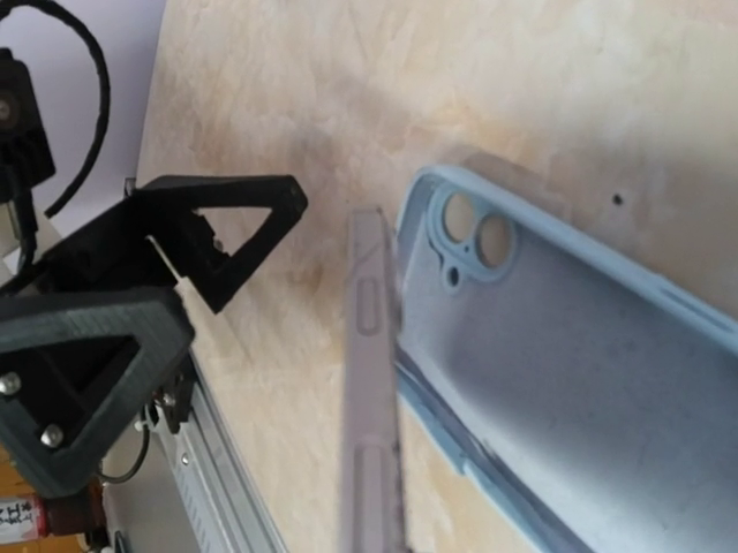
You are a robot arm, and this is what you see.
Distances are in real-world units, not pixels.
Input: What's the distance between point (620, 331) and point (632, 135)? Roughly is fine. Don't use digits.
Output: five centimetres
Input: Give the depth of point (423, 38) relative to the camera. Roughly is fine. Don't use digits.
Output: twenty centimetres
Input: Find the distance between point (296, 271) and the camera. Roughly is fine. Don't use digits.
Output: twenty-eight centimetres
Input: Looking at this photo, what's the depth of point (287, 36)? Roughly is fine. Don't use digits.
Output: twenty-eight centimetres
Input: Please tell me the depth of point (736, 331) as seen from the camera. Roughly is fine. Don't use digits.
Output: eleven centimetres
Input: Which has more distance from the camera: point (263, 275) or point (632, 135)?
Output: point (263, 275)
